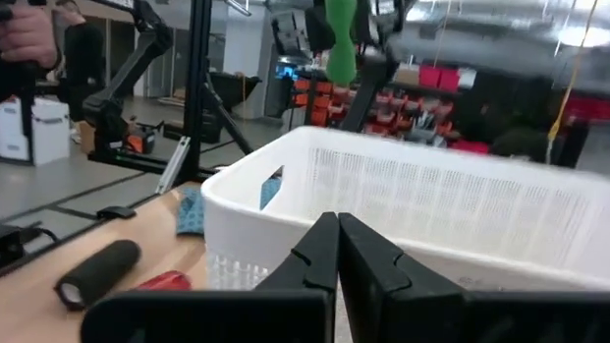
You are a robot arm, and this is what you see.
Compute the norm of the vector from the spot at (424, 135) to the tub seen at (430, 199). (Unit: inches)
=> 68.4 in
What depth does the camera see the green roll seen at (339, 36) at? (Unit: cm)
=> 41.2 cm
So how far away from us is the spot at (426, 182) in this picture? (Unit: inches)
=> 15.3 in
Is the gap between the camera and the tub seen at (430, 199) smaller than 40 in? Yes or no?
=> Yes
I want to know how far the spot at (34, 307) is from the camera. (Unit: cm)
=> 33.4 cm
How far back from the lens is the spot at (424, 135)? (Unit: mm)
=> 1999 mm
